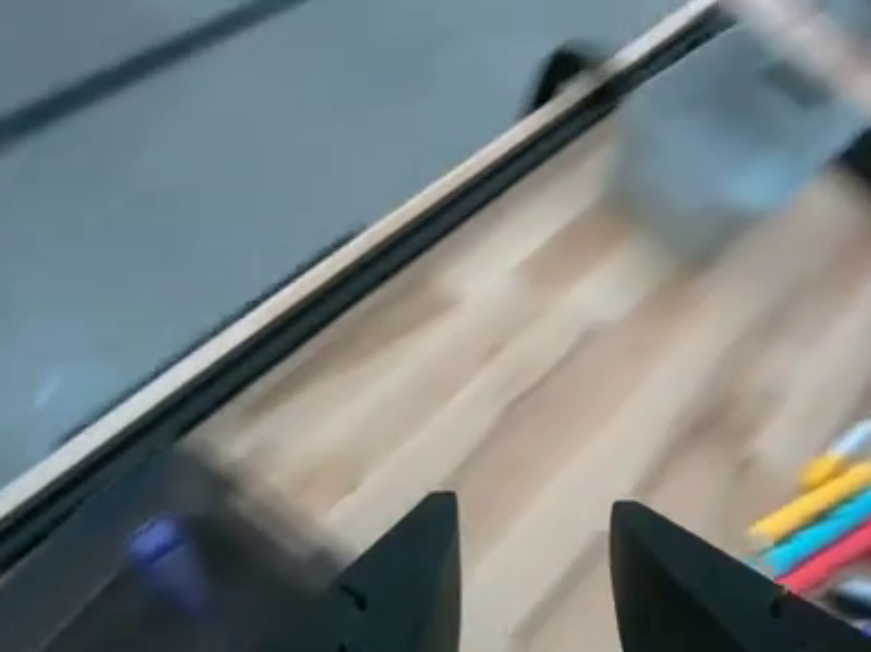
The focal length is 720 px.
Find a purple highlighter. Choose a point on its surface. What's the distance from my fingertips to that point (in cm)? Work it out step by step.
Where the fingertips would meet: at (546, 529), depth ~ 11.0 cm
Purple highlighter: at (160, 544), depth ~ 41.0 cm
Forward = object depth - fingertip depth = 41.0 - 11.0 = 30.0 cm
Right of the fingertips ~ -19.3 cm
Down from the fingertips ~ 6.2 cm
Distance = sqrt(forward**2 + right**2 + down**2) = sqrt(30.0**2 + (-19.3)**2 + 6.2**2) = 36.2 cm
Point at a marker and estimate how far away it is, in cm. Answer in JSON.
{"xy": [863, 432], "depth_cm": 54.5}
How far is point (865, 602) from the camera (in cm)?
48.0
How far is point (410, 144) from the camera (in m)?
1.72
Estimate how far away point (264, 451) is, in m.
0.45
